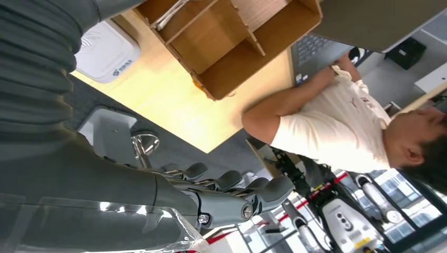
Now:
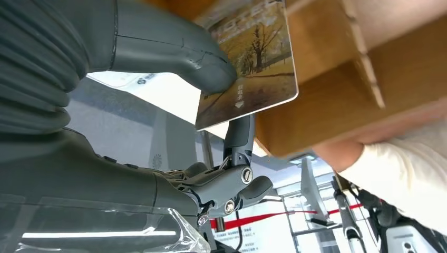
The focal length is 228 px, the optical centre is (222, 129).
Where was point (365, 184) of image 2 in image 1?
[288, 146]
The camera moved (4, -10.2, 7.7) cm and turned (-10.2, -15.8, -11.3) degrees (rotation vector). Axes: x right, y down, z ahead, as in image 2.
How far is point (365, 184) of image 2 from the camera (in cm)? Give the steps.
Same point in image 1: (288, 146)
Lens distortion: small
Without the rotation = (288, 146) rotated by (10.2, 15.8, 11.3) degrees = (362, 126)
Parallax in y = 126 - 184 = -58 px
Pixels from centre = 126 - 129 = -3 px
Depth = (focal length * move down - pixels from centre * move ahead) / parallax = (228 * (-10.2) - (-3) * 7.7) / (-58) = (-2325.6 - (-23.1)) / (-58) = -2302.5 / (-58) = 39.7 cm
